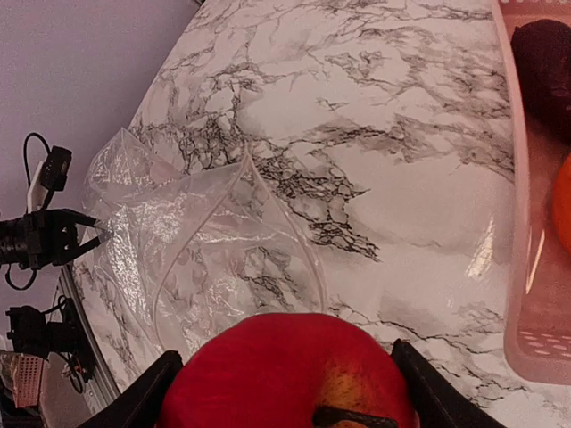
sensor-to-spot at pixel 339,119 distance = 275 mm
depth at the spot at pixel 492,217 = 181 mm
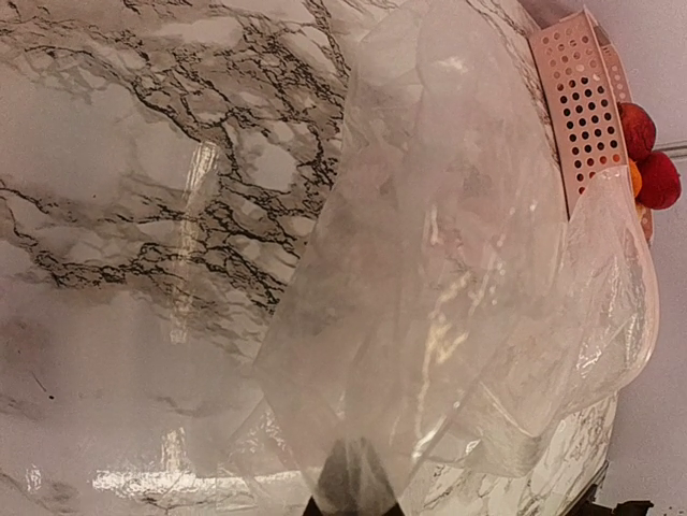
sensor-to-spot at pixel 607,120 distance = 291 mm
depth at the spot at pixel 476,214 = 239 mm
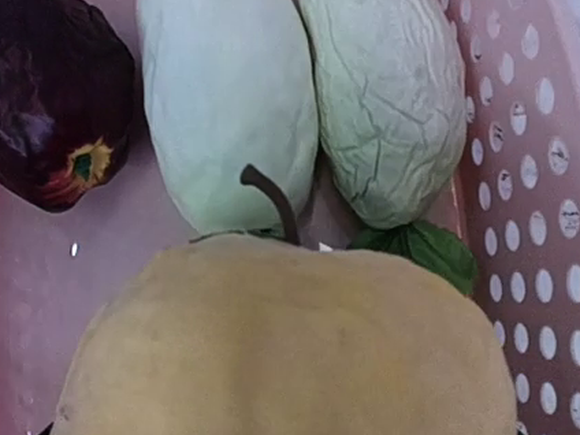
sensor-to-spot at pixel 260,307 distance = 67 mm
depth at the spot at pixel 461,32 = 146 mm
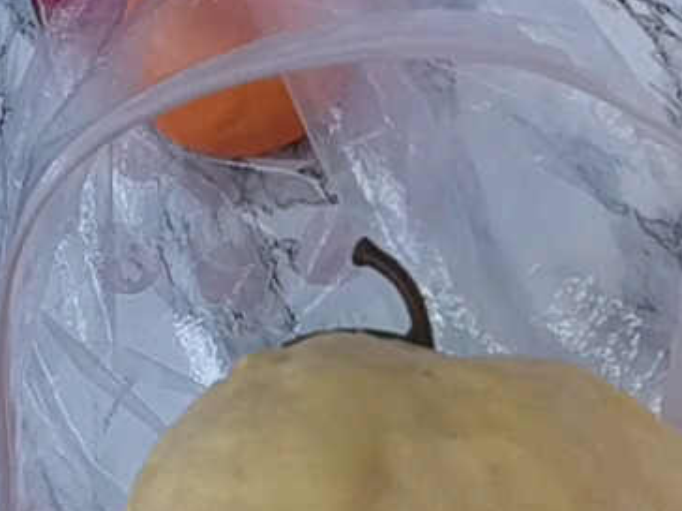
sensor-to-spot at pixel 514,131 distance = 198 mm
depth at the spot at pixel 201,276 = 225 mm
